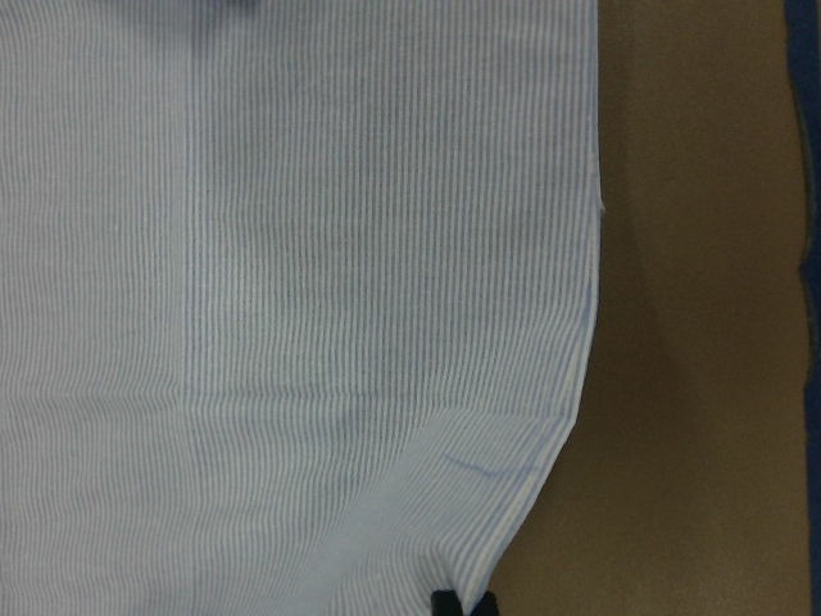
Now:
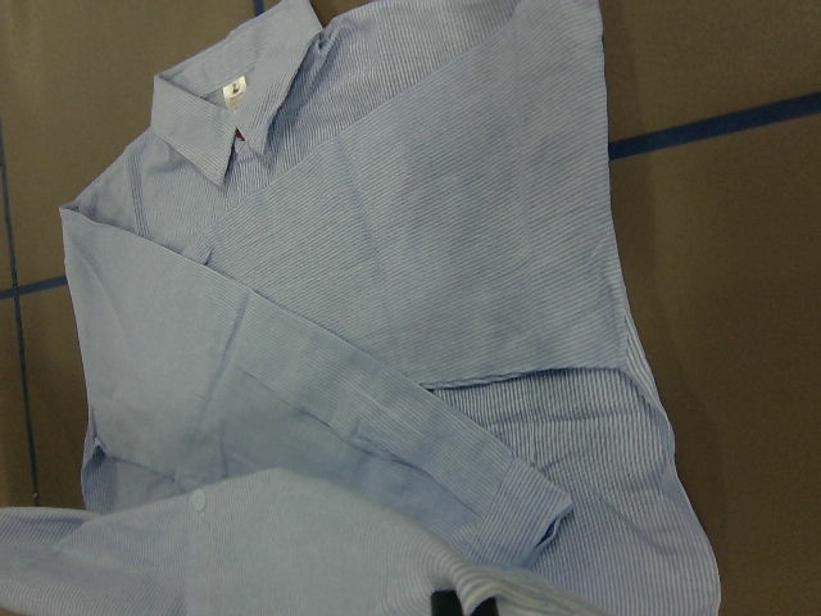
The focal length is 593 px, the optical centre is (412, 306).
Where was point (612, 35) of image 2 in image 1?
out of view
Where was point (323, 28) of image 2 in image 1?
out of view
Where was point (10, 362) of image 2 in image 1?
out of view
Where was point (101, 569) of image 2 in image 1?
out of view
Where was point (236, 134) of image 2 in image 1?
out of view
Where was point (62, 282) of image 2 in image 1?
out of view
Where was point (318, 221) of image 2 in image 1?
out of view
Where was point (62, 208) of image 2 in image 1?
out of view
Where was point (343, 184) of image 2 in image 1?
out of view
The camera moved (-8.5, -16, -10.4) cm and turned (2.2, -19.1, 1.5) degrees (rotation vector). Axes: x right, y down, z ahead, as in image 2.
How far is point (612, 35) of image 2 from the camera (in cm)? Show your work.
In image 1: out of view, so can't triangulate
Estimated depth ≈ 32.3 cm
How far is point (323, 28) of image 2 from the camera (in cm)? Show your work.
In image 1: out of view, so can't triangulate
Estimated depth ≈ 42.3 cm
